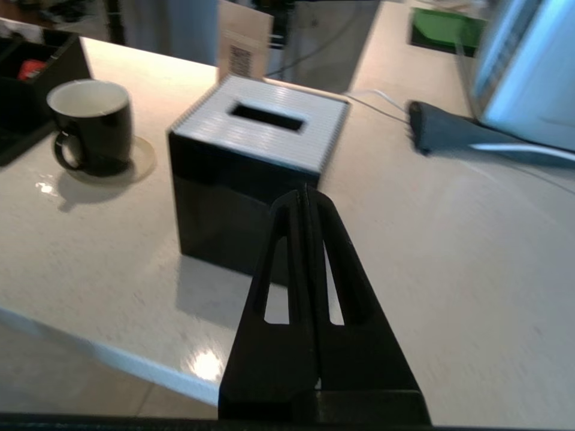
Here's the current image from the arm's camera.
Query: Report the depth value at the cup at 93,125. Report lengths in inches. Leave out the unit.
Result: 16.7
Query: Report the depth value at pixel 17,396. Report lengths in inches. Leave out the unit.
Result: 42.5
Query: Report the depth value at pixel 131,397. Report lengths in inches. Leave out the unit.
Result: 44.0
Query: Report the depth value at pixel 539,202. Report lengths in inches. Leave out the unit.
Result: 21.2
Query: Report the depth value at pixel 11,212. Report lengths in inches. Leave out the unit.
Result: 16.1
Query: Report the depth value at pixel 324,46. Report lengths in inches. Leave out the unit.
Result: 65.9
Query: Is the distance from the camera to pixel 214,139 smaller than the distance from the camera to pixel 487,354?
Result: yep
